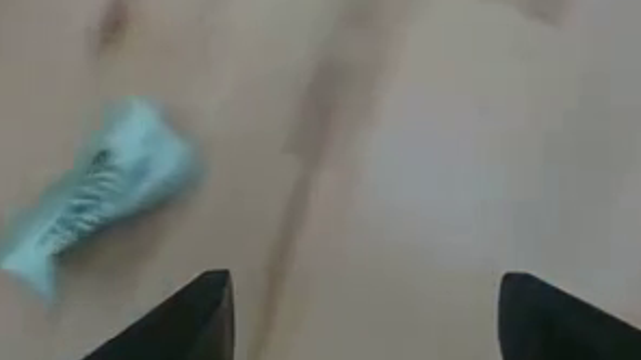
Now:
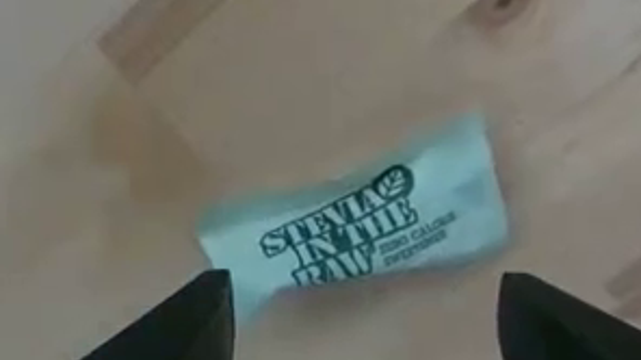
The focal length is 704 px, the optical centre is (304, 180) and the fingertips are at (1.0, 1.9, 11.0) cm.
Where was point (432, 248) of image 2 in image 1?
[143, 184]
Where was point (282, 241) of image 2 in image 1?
[51, 234]
